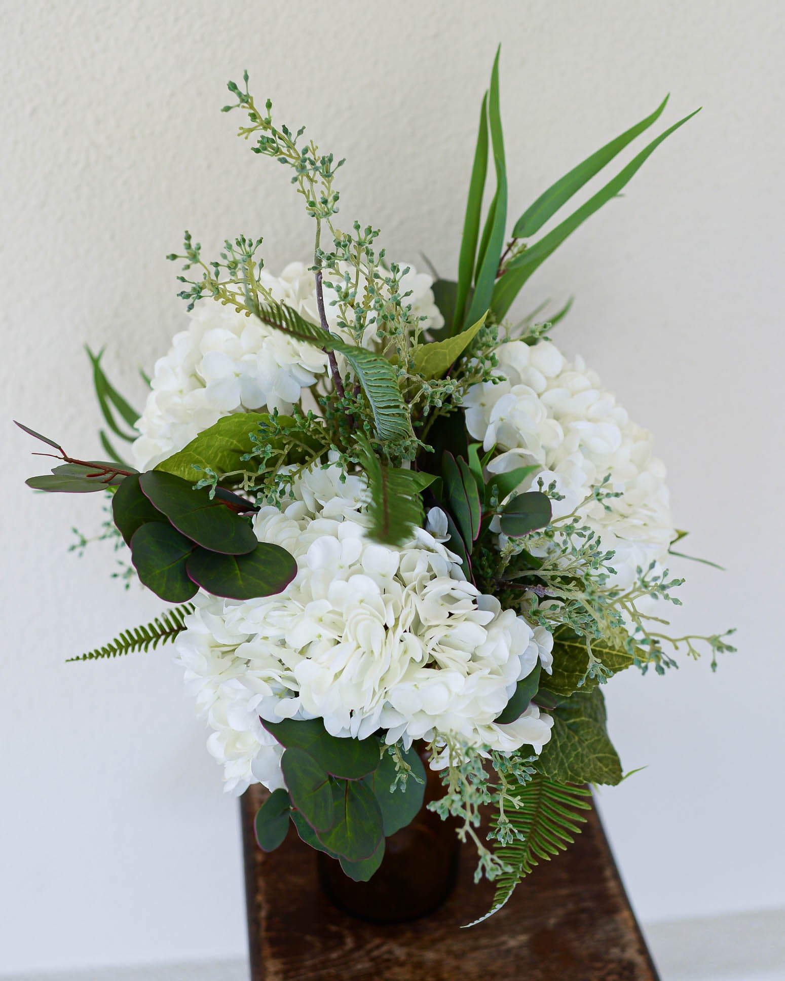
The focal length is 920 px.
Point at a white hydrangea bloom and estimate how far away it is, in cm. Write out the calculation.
Pixel: (358, 643)
Endpoints: (179, 637), (550, 645)
Size in the image = sqrt((550 - 179)^2 + (645 - 637)^2) = 371 px
Actual size ≈ 16.8 cm
Depth = focal length * actual size / size in the image = 920 * 16.8 / 371 = 41.7 cm
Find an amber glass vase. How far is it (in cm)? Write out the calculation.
Pixel: (401, 868)
Endpoints: (350, 913), (454, 823)
Size in the image = sqrt((454 - 350)^2 + (913 - 823)^2) = 138 px
Actual size ≈ 9.3 cm
Depth = focal length * actual size / size in the image = 920 * 9.3 / 138 = 62.0 cm
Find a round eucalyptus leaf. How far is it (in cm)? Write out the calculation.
Pixel: (328, 747)
Endpoints: (262, 720), (377, 766)
Size in the image = sqrt((377 - 262)^2 + (766 - 720)^2) = 124 px
Actual size ≈ 5.6 cm
Depth = focal length * actual size / size in the image = 920 * 5.6 / 124 = 41.5 cm
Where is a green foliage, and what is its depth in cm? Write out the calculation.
Pixel: (492, 216)
Endpoints: (479, 318), (498, 53)
Size in the image = sqrt((498 - 479)^2 + (318 - 53)^2) = 266 px
Actual size ≈ 14.7 cm
Depth = focal length * actual size / size in the image = 920 * 14.7 / 266 = 50.8 cm
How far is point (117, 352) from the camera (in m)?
0.64
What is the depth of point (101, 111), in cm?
57.6
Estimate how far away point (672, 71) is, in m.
0.61
